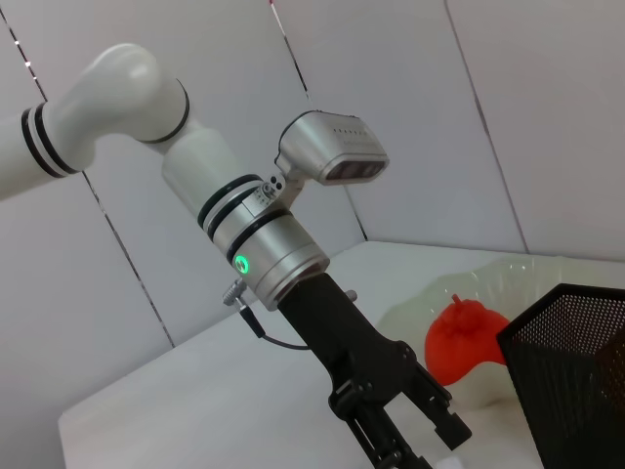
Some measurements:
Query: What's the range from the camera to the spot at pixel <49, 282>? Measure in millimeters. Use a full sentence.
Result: The distance between the lens and the spot at pixel <49, 282> is 924 mm.
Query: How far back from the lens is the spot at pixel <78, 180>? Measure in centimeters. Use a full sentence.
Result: From the lens, the spot at pixel <78, 180> is about 93.0 cm away.
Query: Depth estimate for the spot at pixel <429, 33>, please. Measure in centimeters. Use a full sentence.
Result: The distance between the lens and the spot at pixel <429, 33> is 74.8 cm.
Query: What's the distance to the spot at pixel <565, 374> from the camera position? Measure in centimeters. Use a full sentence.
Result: From where the picture was taken, the spot at pixel <565, 374> is about 35.2 cm away.
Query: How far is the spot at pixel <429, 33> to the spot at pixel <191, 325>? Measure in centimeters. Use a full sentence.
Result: The actual distance between the spot at pixel <429, 33> and the spot at pixel <191, 325> is close to 60.9 cm.
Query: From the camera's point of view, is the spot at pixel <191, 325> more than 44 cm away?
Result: Yes.
